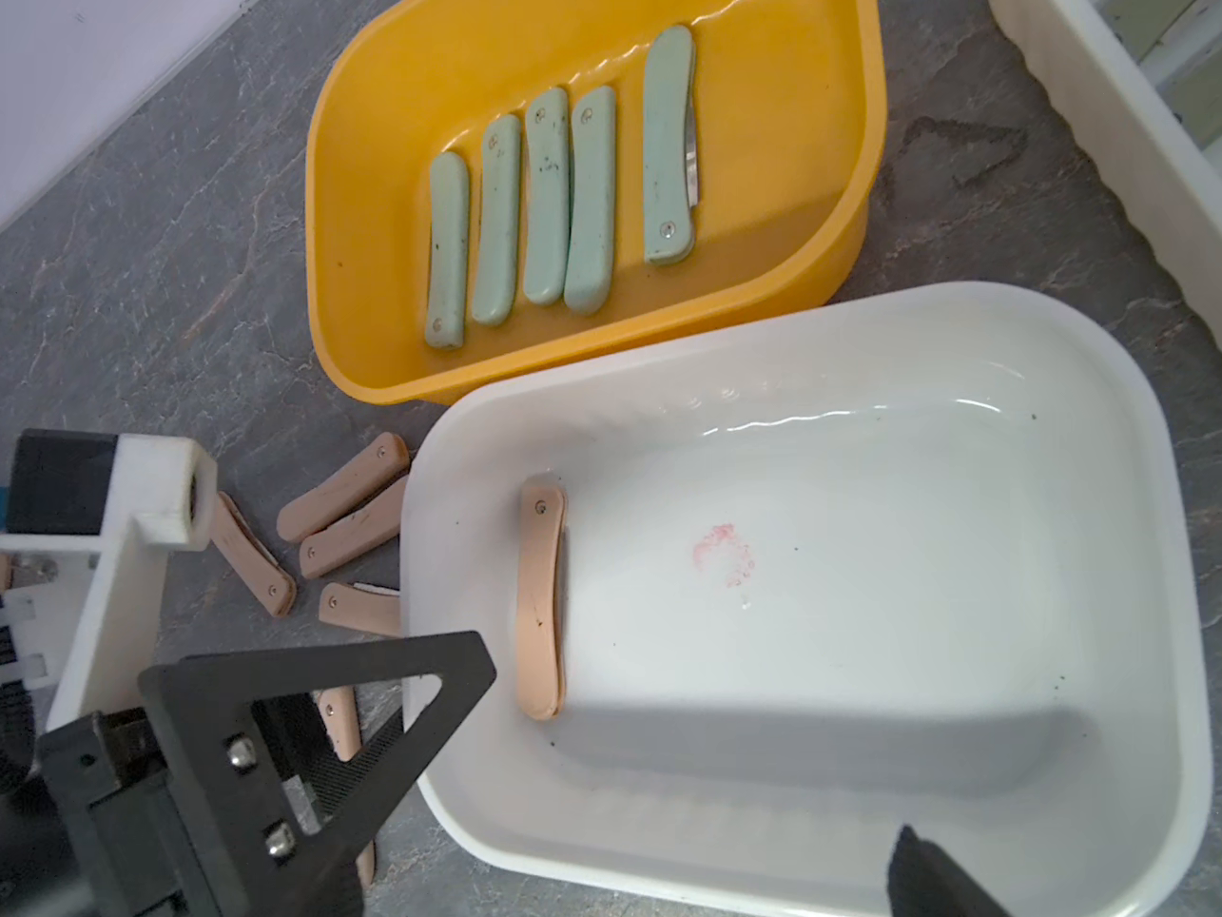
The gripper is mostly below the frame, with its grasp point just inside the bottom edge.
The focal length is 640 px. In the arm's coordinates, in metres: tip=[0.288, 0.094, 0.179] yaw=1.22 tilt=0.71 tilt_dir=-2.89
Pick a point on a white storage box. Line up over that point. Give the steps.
White storage box: pixel (1162, 652)
Where the gripper would land: (809, 710)
Error right in the picture ≈ 0.094 m
Error up in the picture ≈ 0.028 m
Picture right, in the arm's axes = (cos(yaw), sin(yaw)) = (cos(1.22), sin(1.22)) = (0.344, 0.939)
Picture up, in the arm's axes = (-sin(yaw), cos(yaw)) = (-0.939, 0.344)
Move = error right × picture right + error up × picture up = 0.094 × (0.344, 0.939) + 0.028 × (-0.939, 0.344) = (0.006, 0.098) m
New position = tip + move = (0.288, 0.094) + (0.006, 0.098) = (0.294, 0.192) m
Length of the move = √(0.006² + 0.098²) = 0.098 m
Lined up before moving (within 0.02 m)? 0.098 ≥ 0.02, so no
